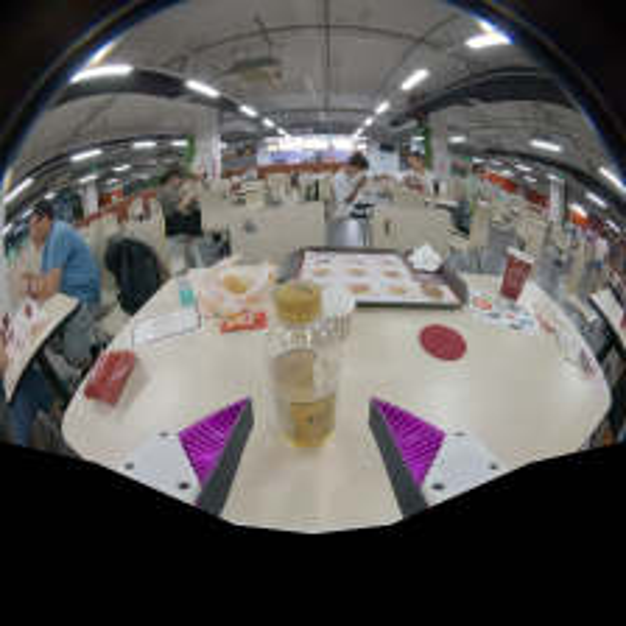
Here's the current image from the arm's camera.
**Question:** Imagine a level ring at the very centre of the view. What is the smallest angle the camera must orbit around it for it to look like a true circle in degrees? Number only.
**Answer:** 55

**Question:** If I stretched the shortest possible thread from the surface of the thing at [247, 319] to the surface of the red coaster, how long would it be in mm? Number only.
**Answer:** 267

